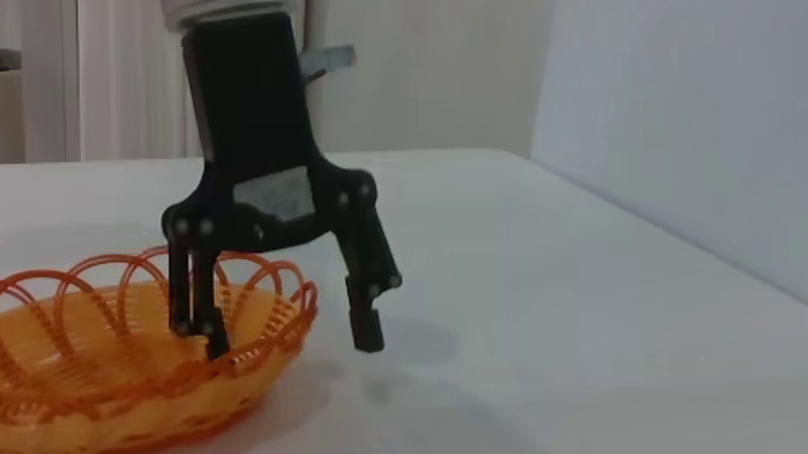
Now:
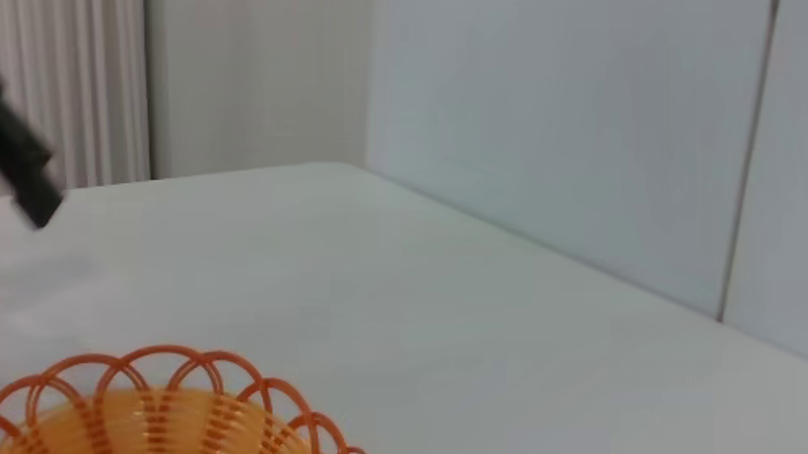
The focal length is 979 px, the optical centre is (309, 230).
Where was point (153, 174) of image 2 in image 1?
hidden
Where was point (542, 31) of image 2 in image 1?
[745, 22]
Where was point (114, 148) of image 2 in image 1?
hidden
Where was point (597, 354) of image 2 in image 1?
[781, 385]
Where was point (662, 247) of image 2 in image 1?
out of view
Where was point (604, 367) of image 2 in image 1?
[788, 401]
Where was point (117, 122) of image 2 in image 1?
hidden
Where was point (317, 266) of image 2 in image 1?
[471, 256]
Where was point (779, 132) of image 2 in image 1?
out of view
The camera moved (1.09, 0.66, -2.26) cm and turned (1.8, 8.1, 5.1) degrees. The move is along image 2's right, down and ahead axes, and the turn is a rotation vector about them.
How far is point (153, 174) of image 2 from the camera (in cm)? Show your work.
In image 1: hidden, so can't triangulate
Depth by eye ≈ 199.2 cm
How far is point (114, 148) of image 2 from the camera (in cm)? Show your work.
In image 1: hidden, so can't triangulate
Depth by eye ≈ 195.0 cm
